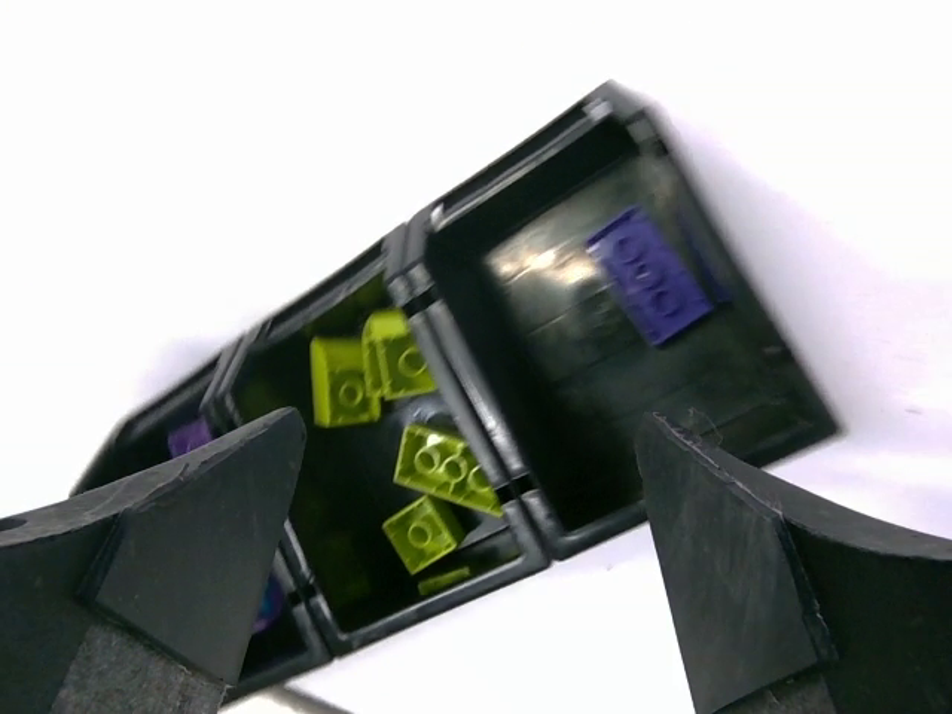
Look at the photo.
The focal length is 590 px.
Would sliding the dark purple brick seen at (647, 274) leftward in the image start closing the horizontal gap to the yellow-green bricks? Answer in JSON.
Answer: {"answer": "yes"}
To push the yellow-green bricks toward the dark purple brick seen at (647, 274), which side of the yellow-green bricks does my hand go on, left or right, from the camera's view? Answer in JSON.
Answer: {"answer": "left"}
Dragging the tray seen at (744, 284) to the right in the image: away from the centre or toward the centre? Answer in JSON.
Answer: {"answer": "away from the centre"}
